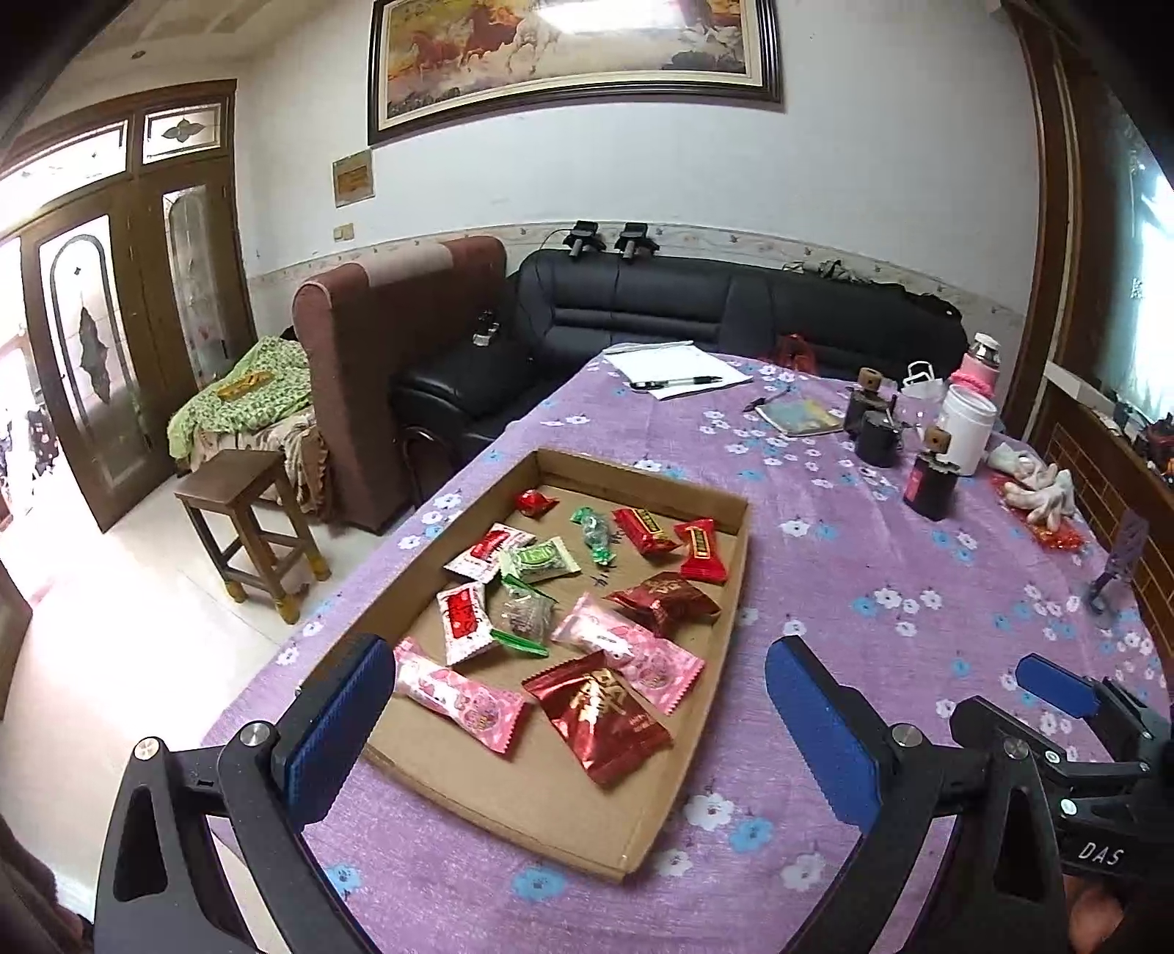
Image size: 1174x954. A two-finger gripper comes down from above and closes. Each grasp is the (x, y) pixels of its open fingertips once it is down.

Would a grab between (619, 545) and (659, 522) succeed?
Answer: Yes

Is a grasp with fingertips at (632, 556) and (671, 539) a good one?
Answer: Yes

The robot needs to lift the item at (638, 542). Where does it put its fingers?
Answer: [[619, 556], [663, 520]]

